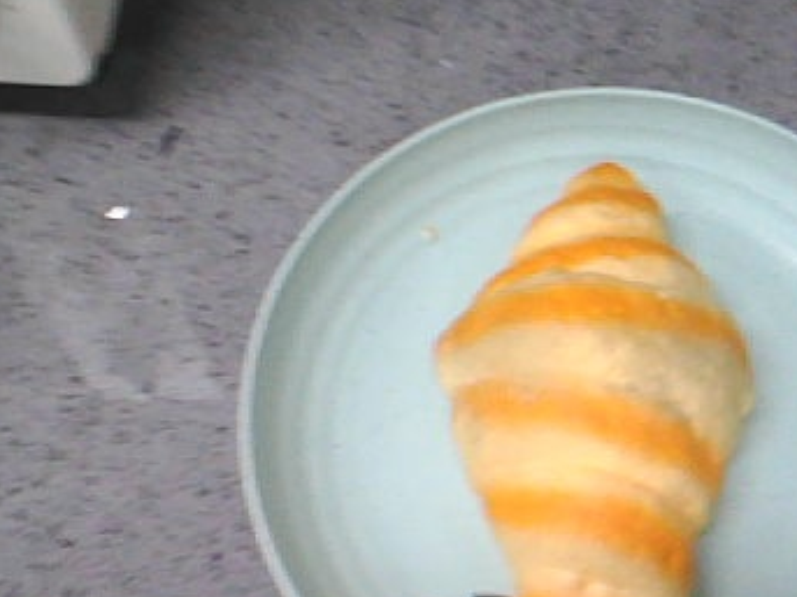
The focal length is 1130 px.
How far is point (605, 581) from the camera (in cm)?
27.6
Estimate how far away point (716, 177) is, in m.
0.349
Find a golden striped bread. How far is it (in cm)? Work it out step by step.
Location: (593, 370)
Opposite edges: (477, 492), (752, 392)
Apparent size = sqrt((752 - 477)**2 + (492 - 392)**2) = 293 px
Actual size ~ 7.8 cm
Distance from the camera = focal length * actual size / apparent size = 1130 * 7.8 / 293 = 30.1 cm
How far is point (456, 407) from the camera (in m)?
0.303
